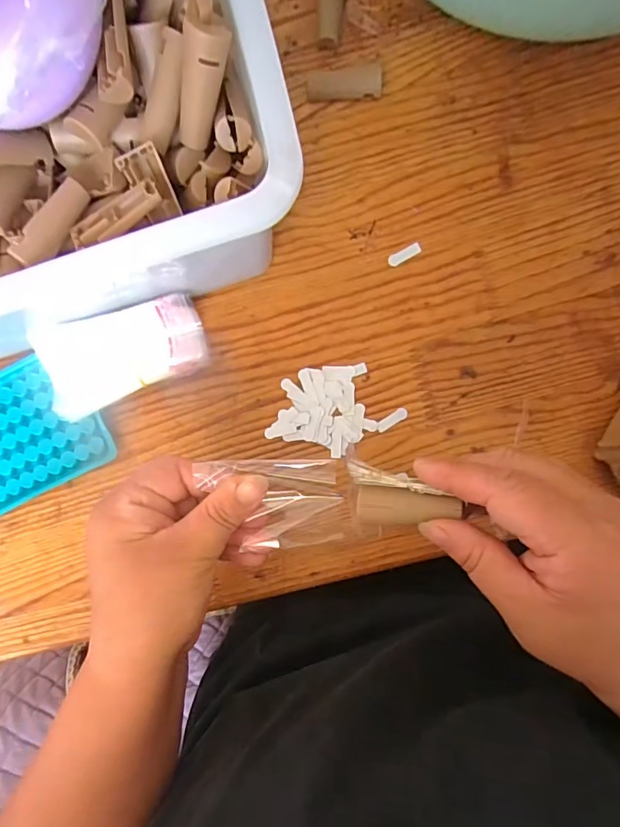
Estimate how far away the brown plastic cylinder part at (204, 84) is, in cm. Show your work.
Edges: (212, 21), (198, 152)
Real size: about 6.4 cm
Apparent size = sqrt((212 - 198)^2 + (152 - 21)^2) = 132 px
Focal length: about 480 px
Distance = focal length * real size / apparent size = 480 * 6.4 / 132 = 23.3 cm
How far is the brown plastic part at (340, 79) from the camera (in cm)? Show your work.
Edges: (306, 90), (382, 78)
Real size: about 5.2 cm
Apparent size = sqrt((382 - 306)^2 + (90 - 78)^2) = 77 px
Distance = focal length * real size / apparent size = 480 * 5.2 / 77 = 32.4 cm
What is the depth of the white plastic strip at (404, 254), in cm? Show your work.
Edges: (388, 264), (421, 246)
Real size: about 2.5 cm
Apparent size = sqrt((421 - 388)^2 + (264 - 246)^2) = 38 px
Distance = focal length * real size / apparent size = 480 * 2.5 / 38 = 31.6 cm
